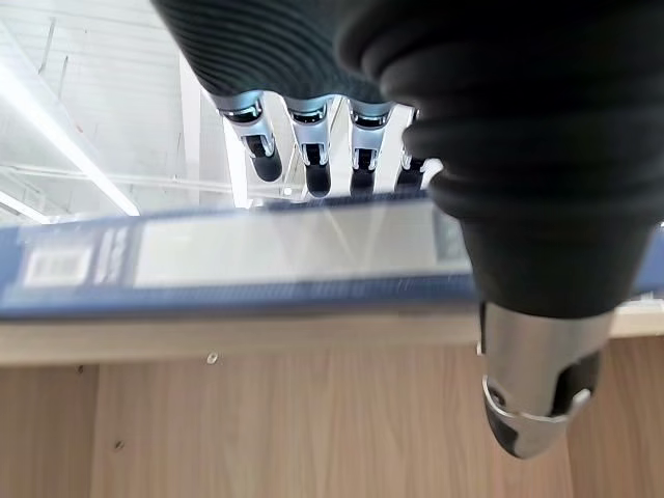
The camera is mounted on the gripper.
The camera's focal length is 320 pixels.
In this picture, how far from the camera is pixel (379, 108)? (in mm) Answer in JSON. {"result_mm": 115}
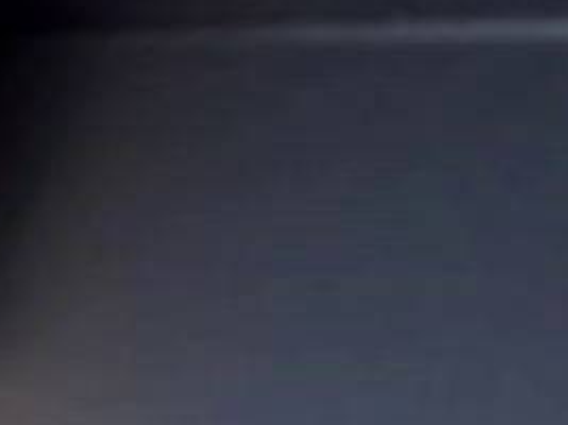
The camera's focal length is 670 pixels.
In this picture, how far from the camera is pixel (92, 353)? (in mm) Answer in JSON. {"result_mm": 76}
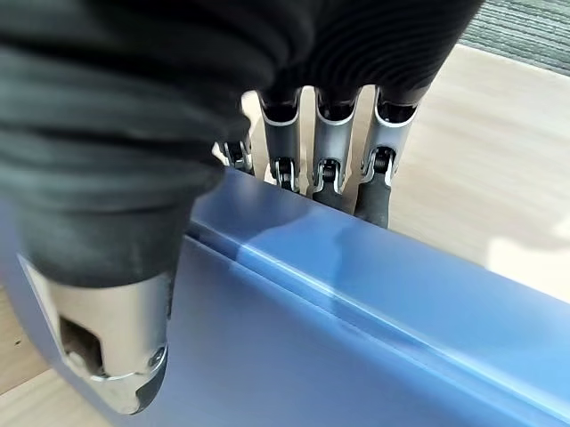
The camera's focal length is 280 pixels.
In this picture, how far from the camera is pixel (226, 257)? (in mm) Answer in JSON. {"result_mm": 89}
